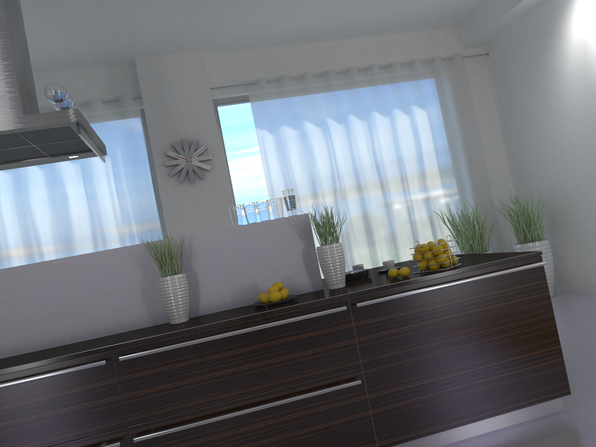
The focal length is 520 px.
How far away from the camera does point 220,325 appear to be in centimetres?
237

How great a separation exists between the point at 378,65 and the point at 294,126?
1.33 meters

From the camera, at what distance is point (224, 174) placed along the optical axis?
5.78m

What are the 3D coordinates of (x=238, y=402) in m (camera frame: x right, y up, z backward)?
(-0.27, -0.82, -2.36)

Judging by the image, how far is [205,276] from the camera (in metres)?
2.84

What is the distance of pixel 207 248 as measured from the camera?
9.36 feet

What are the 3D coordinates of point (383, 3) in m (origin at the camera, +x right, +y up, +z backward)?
(0.92, 2.36, -5.54)

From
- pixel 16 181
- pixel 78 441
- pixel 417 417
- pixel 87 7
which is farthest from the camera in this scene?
pixel 16 181

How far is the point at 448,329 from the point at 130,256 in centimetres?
170

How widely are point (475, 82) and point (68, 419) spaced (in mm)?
6134

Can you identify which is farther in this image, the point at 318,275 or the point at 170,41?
the point at 170,41

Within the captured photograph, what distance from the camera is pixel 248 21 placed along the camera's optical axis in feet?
17.6

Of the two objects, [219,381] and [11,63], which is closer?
[219,381]

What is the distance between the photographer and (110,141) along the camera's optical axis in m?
5.63

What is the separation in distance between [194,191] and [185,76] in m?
1.30

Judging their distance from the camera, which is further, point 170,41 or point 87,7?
point 170,41

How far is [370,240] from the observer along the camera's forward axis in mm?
6128

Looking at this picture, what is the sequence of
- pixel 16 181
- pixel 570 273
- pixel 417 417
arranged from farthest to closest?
pixel 570 273 → pixel 16 181 → pixel 417 417

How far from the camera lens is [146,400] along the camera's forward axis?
229 cm

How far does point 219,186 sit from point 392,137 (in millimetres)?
2185

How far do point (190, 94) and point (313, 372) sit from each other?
417 centimetres

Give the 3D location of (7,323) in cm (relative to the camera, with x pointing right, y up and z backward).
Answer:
(-148, -51, -263)

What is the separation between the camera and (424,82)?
641cm
